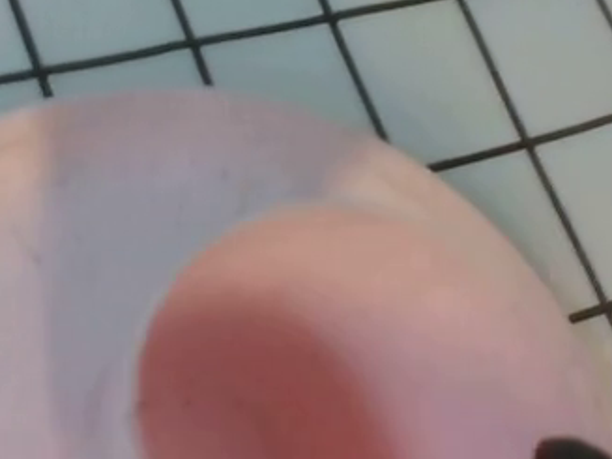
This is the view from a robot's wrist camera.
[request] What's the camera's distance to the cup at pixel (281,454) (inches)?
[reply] Approximately 10.0 inches
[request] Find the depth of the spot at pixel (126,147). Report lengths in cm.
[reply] Approximately 26.3 centimeters
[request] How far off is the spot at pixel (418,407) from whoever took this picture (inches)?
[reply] Approximately 10.3 inches
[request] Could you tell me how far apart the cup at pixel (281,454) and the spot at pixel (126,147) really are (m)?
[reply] Approximately 0.079 meters
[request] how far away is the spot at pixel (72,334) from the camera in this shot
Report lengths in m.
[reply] Approximately 0.249 meters
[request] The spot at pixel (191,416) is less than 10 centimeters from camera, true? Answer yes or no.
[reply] No
